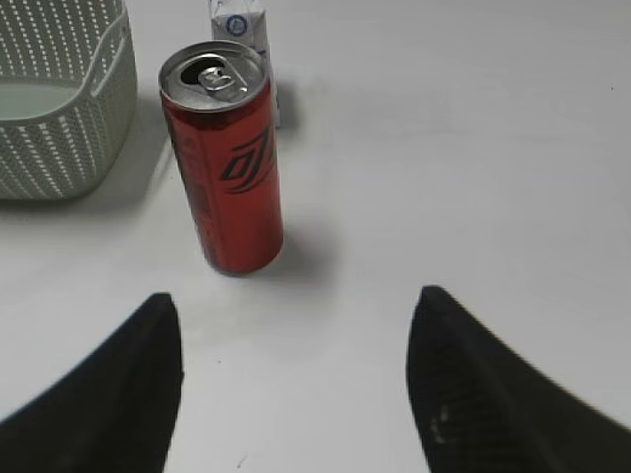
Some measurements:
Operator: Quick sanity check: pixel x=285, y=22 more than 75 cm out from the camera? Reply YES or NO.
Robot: NO
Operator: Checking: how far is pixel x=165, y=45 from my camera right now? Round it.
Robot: 53 cm
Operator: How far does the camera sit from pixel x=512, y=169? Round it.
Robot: 43 cm
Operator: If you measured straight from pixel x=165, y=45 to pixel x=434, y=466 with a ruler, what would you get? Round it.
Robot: 50 cm
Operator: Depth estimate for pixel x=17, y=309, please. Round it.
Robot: 37 cm
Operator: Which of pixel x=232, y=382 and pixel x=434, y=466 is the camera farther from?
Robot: pixel x=232, y=382
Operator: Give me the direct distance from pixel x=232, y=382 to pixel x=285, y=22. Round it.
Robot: 35 cm
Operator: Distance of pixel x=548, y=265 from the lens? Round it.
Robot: 38 cm
